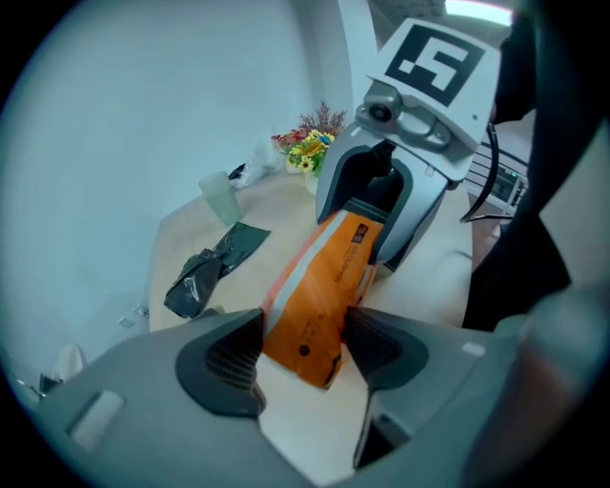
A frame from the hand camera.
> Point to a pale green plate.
I don't see any pale green plate in this image.
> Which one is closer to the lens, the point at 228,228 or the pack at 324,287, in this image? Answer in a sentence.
In the comparison between the point at 228,228 and the pack at 324,287, the closer to the camera is the pack at 324,287.
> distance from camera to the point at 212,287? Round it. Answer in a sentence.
The camera depth at the point at 212,287 is 9 inches.
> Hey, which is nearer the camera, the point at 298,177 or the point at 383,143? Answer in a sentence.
In the depth comparison of the point at 298,177 and the point at 383,143, the closer one is the point at 383,143.
